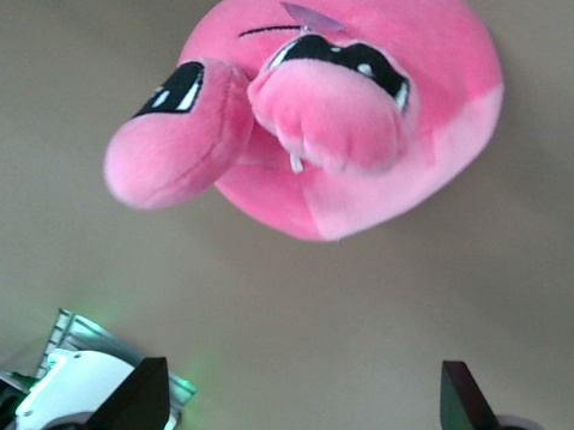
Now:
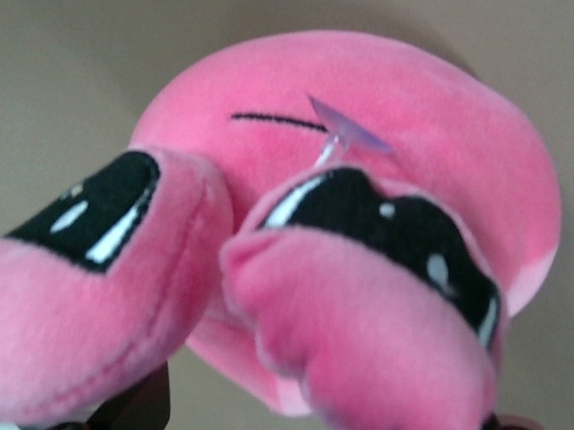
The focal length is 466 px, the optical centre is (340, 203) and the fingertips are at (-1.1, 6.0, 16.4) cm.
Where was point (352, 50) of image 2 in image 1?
out of view
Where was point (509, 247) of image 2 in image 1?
[448, 86]
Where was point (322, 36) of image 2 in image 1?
out of view
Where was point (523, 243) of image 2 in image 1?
[461, 84]
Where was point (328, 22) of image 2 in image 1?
out of view
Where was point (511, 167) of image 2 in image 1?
[441, 29]
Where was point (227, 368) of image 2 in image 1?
[272, 212]
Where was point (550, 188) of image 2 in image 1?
[482, 42]
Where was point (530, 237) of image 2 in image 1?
[467, 79]
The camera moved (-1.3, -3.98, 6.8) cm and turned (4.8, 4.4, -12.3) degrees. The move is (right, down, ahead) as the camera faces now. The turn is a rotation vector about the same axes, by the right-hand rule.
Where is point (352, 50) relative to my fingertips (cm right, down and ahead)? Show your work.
Same point in image 1: out of view, so can't triangulate
Depth ≈ 14.6 cm
Right of the camera = (x - centre x) · depth / focal length = (352 - 340) · 14.6 / 466 = 0.4 cm
Down from the camera = (y - centre y) · depth / focal length = (50 - 203) · 14.6 / 466 = -4.8 cm
Offset = (right, down, depth) - fingertips = (0.4, -4.8, 14.6) - (-1.1, 6.0, 16.4) = (1.5, -10.8, -1.8) cm
Between the fingers? no
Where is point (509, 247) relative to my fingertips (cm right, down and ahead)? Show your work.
Same point in image 1: (448, 86)
Lens distortion: small
Corrected for the turn = (448, 86) rotated by (-4.8, -4.4, 12.3) degrees = (427, 149)
Shift in y = 149 - 247 = -98 px
Pixels from centre = 149 - 203 = -54 px
Depth = (focal length · move down - pixels from centre · move ahead) / shift = (466 · (-3.98) - (-54) · 6.8) / (-98) = (-1854.68 - (-367.2)) / (-98) = -1487.48 / (-98) = 15.2 cm
Right of the camera = (x - centre x) · depth / focal length = (509 - 340) · 15.2 / 466 = 5.5 cm
Down from the camera = (y - centre y) · depth / focal length = (247 - 203) · 15.2 / 466 = 1.4 cm
Offset = (right, down, depth) - fingertips = (5.5, 1.4, 15.2) - (-1.1, 6.0, 16.4) = (6.6, -4.6, -1.2) cm
Between the fingers? no
